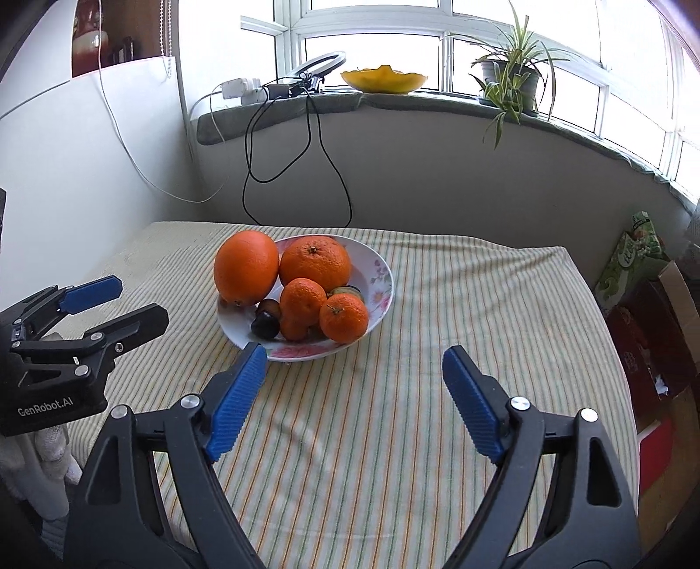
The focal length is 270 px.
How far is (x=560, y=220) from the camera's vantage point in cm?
49.3

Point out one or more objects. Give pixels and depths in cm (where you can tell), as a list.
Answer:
- yellow dish [384,81]: 42.5 cm
- potted plant [509,74]: 30.4 cm
- white flowered bowl [382,280]: 27.0 cm
- green bag [630,258]
- striped table [437,394]: 19.9 cm

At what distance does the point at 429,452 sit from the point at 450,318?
14.0 centimetres

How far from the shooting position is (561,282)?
28.0cm

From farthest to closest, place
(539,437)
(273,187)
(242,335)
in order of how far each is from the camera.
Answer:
(273,187) → (242,335) → (539,437)

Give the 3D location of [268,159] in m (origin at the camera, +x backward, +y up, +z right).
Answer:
(-0.550, 0.269, -0.188)

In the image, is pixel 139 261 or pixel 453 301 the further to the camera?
pixel 139 261

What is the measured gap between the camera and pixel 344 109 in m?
0.46

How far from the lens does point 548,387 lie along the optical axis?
185 mm

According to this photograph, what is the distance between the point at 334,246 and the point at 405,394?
15.2cm

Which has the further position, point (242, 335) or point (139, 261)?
point (139, 261)

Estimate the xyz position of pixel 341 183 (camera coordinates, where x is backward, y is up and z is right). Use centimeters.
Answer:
(-56.8, 20.9, -2.4)

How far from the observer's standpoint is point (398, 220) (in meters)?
0.60

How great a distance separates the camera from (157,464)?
139mm

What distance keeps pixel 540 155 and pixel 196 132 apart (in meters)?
0.80

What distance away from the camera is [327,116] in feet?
1.55

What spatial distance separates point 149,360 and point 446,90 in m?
1.36

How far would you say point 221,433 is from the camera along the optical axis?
6.5cm
